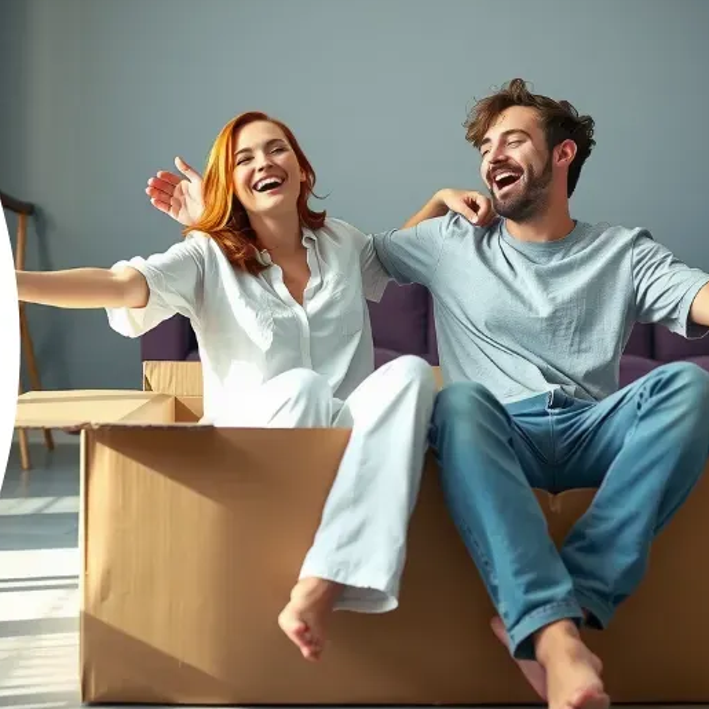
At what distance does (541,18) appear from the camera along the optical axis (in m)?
1.75

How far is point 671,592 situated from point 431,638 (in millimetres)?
252

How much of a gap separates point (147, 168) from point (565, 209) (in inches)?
24.4

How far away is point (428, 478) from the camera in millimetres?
1180

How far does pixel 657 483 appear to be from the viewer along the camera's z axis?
114 cm

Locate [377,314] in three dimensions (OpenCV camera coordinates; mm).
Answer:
(53, -90, 2652)

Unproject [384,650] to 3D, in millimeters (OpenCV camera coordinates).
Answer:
(31, 302, 1199)

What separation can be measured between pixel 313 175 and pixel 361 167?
25.3 inches

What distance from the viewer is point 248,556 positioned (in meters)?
1.19

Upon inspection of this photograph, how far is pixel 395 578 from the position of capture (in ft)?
3.63

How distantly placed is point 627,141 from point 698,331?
93cm

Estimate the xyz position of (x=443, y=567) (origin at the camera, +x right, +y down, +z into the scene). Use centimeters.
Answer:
(9, 22, 119)

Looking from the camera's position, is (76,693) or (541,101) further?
(541,101)

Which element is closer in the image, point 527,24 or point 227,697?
point 227,697

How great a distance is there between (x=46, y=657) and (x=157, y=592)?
0.27 m

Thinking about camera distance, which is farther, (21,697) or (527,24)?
(527,24)

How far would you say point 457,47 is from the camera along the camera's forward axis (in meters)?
1.88

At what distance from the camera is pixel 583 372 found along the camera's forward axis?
136cm

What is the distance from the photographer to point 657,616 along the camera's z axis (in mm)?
1202

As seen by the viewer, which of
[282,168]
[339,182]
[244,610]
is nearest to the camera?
[244,610]

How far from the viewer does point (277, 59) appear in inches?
74.2

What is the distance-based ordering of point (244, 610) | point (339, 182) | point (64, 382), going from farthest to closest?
point (339, 182), point (64, 382), point (244, 610)

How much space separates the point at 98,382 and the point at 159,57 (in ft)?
1.59
